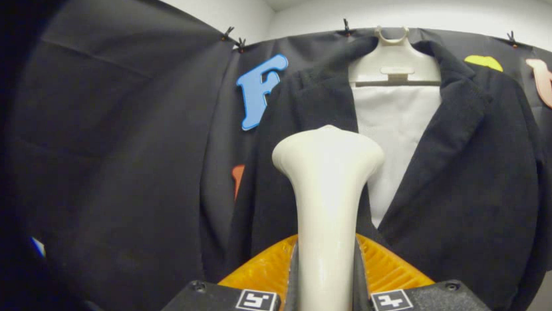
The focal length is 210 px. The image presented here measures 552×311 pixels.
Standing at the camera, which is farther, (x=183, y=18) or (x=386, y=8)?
(x=386, y=8)

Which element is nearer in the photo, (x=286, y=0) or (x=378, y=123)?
(x=378, y=123)

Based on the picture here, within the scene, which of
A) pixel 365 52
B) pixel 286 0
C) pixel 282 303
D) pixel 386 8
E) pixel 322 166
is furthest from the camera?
pixel 286 0

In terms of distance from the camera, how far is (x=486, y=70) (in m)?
0.167

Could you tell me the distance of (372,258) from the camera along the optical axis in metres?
0.099

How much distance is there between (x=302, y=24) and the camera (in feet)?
4.563

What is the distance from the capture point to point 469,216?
0.138m

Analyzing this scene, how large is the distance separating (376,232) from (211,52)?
1056 mm

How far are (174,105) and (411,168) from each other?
0.846m

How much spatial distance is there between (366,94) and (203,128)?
782mm

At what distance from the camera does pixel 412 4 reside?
0.855 m

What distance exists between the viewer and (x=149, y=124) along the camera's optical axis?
0.690 m

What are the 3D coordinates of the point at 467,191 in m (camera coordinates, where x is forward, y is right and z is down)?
(0.147, 0.185, 0.045)

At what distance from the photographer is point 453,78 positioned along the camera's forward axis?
0.565 feet

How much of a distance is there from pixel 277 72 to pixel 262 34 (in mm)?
1115

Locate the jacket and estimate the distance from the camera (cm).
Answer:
(470, 187), 14.6 cm

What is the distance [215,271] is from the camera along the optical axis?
780 mm

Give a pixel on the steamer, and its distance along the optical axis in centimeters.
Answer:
(325, 227), 11.3 centimeters

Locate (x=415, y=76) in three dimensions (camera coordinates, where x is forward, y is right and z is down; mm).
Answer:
(218, 175, -121)
